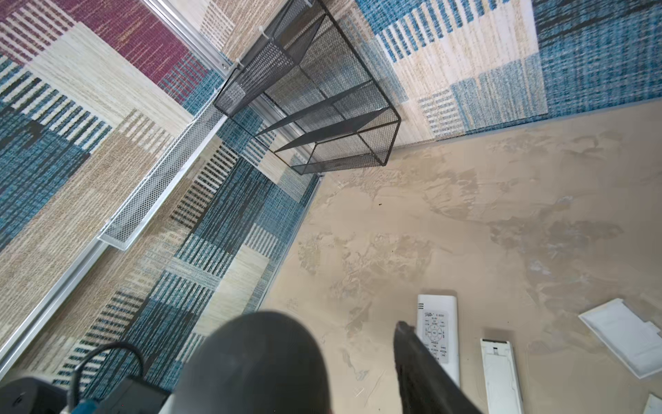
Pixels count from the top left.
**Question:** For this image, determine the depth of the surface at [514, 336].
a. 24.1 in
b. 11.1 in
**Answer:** b

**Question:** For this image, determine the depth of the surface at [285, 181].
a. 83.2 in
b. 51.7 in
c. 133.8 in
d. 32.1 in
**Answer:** d

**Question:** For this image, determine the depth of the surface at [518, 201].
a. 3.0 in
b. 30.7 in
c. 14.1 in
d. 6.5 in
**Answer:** c

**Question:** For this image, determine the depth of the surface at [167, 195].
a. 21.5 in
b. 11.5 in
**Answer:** a

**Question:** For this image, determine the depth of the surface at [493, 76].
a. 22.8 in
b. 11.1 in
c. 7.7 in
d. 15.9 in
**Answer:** d

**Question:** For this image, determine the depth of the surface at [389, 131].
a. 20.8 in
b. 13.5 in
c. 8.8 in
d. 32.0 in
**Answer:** a

